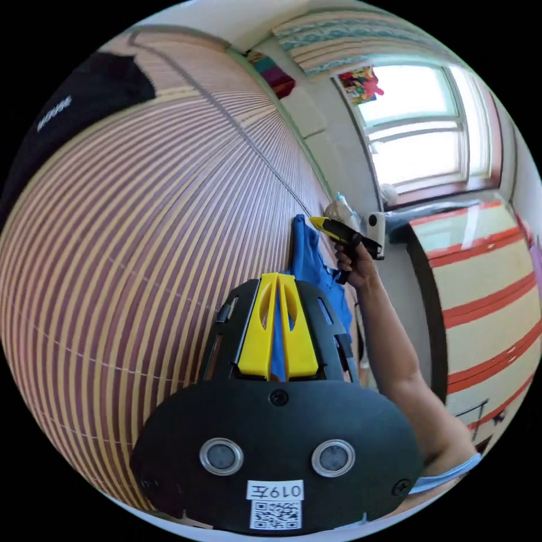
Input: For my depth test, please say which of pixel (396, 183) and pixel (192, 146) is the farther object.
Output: Pixel (396, 183).
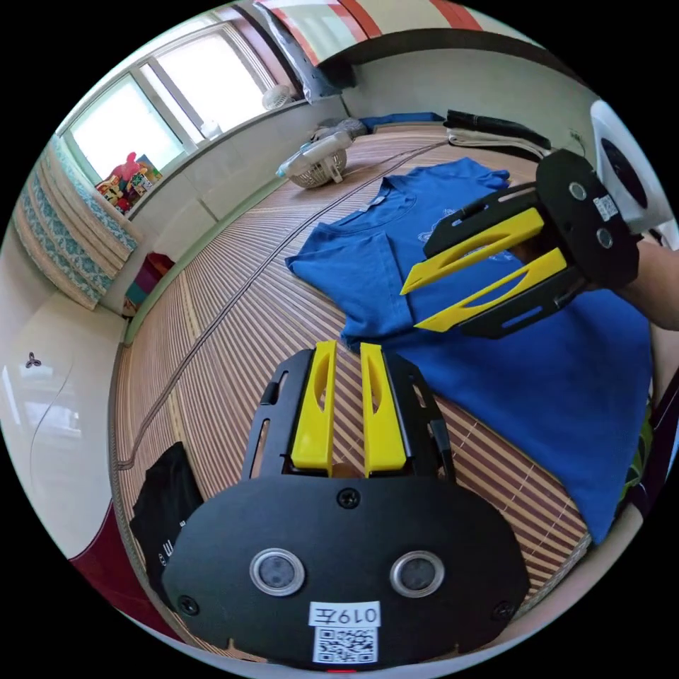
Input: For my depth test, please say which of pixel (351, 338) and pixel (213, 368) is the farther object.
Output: Pixel (213, 368).
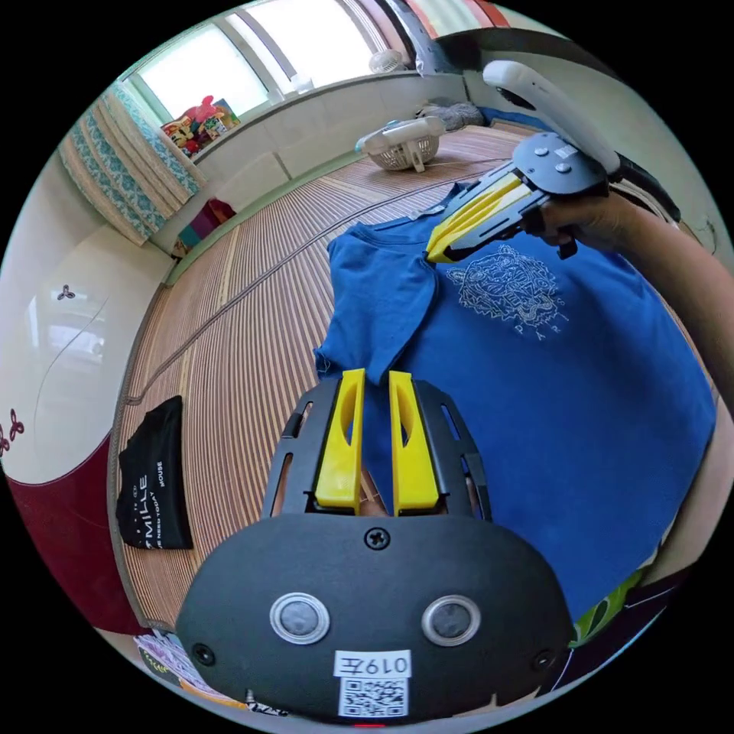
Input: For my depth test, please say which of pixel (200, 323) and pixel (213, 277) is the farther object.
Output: Pixel (213, 277).
